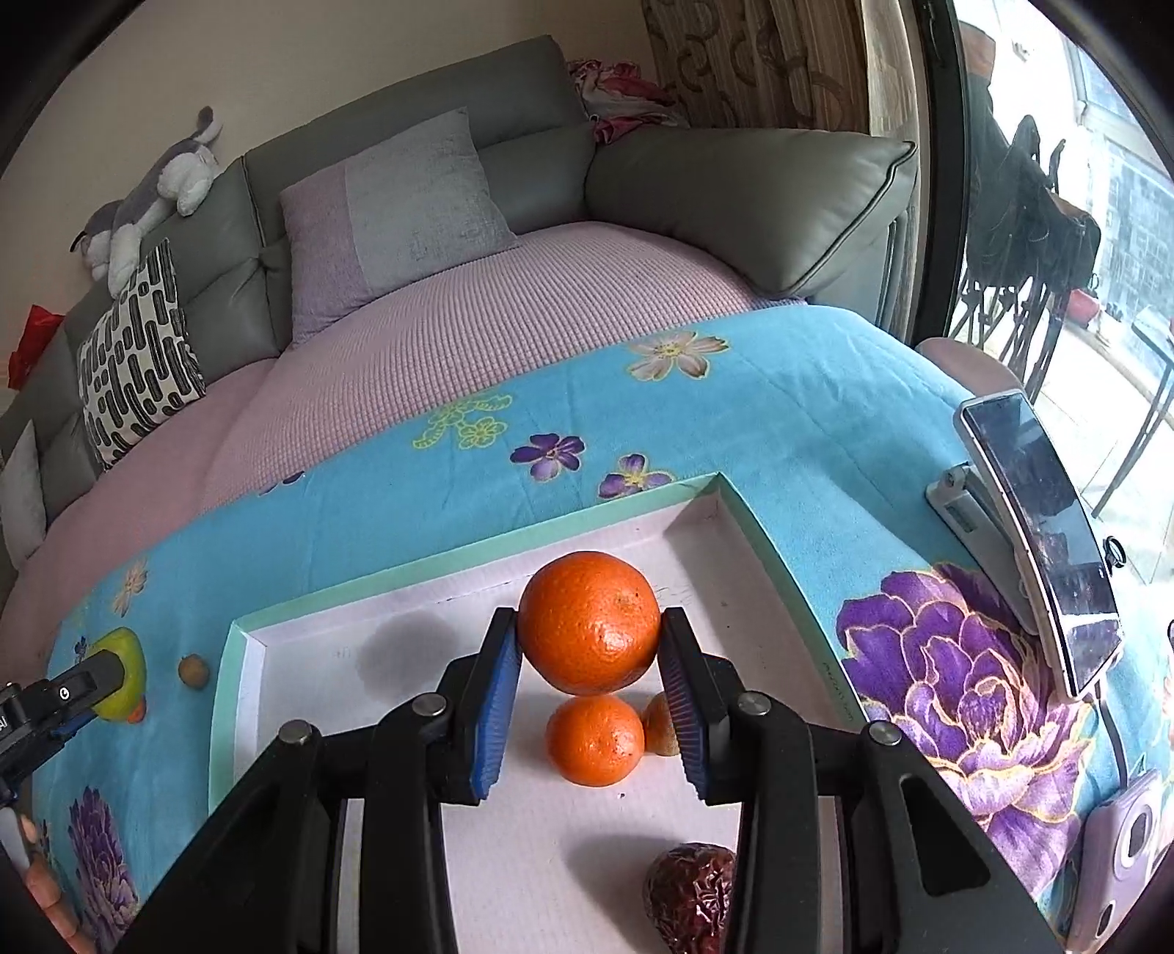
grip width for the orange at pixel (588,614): 4 cm
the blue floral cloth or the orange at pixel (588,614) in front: the orange
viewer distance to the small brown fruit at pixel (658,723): 15 cm
